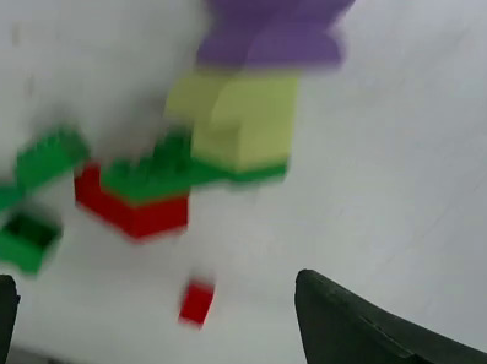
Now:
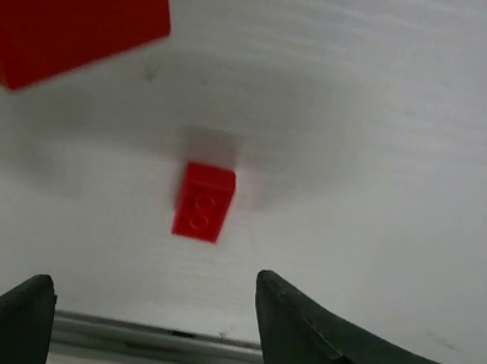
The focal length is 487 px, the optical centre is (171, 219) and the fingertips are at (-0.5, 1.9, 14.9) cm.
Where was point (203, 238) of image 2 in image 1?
[194, 325]
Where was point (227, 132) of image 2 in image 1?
[212, 265]
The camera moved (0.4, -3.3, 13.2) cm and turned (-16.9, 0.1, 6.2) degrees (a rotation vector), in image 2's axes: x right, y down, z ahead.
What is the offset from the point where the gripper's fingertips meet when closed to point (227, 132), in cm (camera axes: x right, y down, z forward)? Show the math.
Match in image 1: (212, 265)
Lens distortion: small, but the parallax is too slight for a reliable depth
Depth by eye ≈ 14.8 cm
Right of the camera = (x − centre x) × depth / focal length = (227 − 171) × 14.8 / 487 = 1.7 cm
Down from the camera = (y − centre y) × depth / focal length = (132 − 219) × 14.8 / 487 = -2.6 cm
Offset = (right, down, depth) − fingertips = (1.7, -2.6, 14.8) − (-0.5, 1.9, 14.9) = (2.2, -4.5, -0.1) cm
Would closing now pinch that exact spot? no
